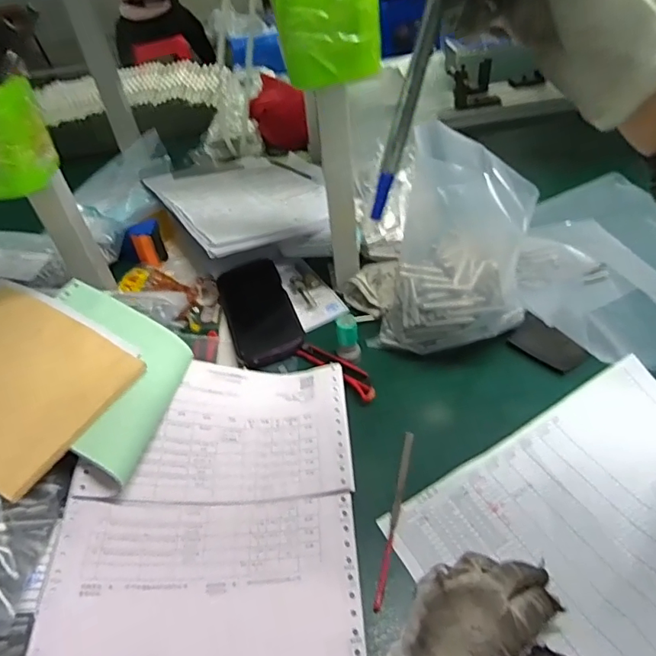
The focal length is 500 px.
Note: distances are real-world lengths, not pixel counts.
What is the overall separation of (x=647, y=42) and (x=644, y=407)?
375 millimetres

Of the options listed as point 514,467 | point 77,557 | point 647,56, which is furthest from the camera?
point 514,467

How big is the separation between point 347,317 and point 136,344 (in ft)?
0.682

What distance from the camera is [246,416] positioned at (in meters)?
0.502

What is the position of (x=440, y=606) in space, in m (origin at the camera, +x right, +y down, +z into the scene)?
(0.076, 0.190, 0.344)

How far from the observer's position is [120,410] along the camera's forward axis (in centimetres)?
43.5

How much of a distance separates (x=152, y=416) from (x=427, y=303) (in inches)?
11.10

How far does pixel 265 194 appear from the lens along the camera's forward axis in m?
0.731

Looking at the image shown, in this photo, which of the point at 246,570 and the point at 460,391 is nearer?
the point at 246,570

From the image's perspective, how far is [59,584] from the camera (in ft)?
1.240

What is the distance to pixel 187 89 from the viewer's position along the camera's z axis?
1.016 m

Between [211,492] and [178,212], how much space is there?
1.252 feet

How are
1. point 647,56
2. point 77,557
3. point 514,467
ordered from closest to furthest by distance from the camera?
1. point 647,56
2. point 77,557
3. point 514,467

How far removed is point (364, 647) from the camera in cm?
36.1

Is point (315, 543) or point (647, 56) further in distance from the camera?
point (315, 543)

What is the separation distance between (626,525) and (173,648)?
361mm

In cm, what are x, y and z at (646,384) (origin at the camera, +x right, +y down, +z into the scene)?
(29.9, 5.3, 47.3)

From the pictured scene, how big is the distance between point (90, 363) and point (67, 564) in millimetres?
162

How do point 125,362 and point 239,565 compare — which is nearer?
point 239,565

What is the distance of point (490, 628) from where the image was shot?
31.9 cm

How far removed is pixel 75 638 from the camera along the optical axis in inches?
14.37

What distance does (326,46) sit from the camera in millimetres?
358

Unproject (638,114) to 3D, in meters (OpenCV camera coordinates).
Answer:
(0.134, -0.092, 0.214)
